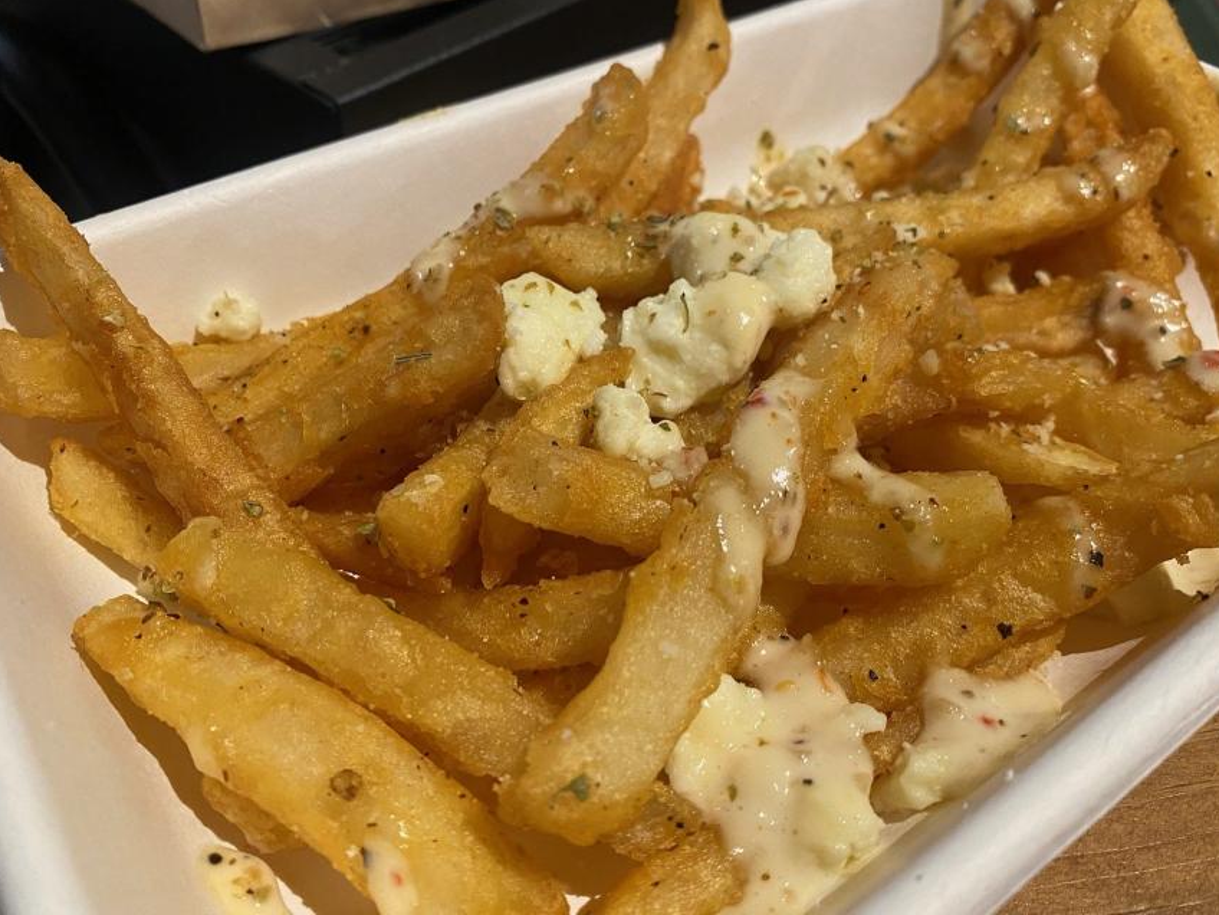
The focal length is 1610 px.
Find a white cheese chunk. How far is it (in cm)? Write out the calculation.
Position in the image: (965, 735)
Edge pixels: (874, 806), (1041, 678)
Apparent span = sqrt((1041 - 874)**2 + (806 - 678)**2) = 210 px
Real span ~ 2.5 cm
Distance from the camera = focal length * real span / apparent span = 1610 * 2.5 / 210 = 19.2 cm
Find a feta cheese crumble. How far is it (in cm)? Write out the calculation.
Position in the image: (696, 338)
Edge pixels: (627, 384), (768, 288)
Apparent span = sqrt((768 - 627)**2 + (384 - 288)**2) = 171 px
Real span ~ 2.2 cm
Distance from the camera = focal length * real span / apparent span = 1610 * 2.2 / 171 = 20.7 cm
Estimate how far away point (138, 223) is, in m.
0.225
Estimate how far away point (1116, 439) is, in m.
0.203
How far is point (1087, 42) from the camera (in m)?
0.247
